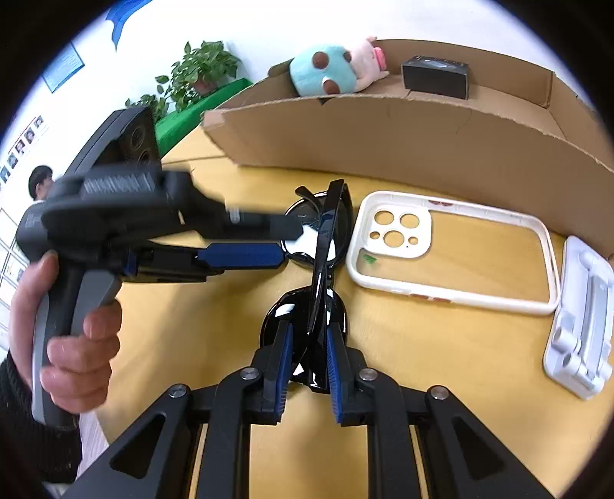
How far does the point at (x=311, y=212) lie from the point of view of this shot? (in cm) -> Approximately 17.9 cm.
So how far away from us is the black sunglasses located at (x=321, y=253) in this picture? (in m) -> Approximately 0.128 m.
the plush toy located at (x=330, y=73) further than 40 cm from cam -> No.
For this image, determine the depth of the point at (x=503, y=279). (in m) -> Approximately 0.112 m.
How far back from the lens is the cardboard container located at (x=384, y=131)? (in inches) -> Approximately 5.2 in.
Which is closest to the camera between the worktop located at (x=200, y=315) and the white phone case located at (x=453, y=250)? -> The white phone case.
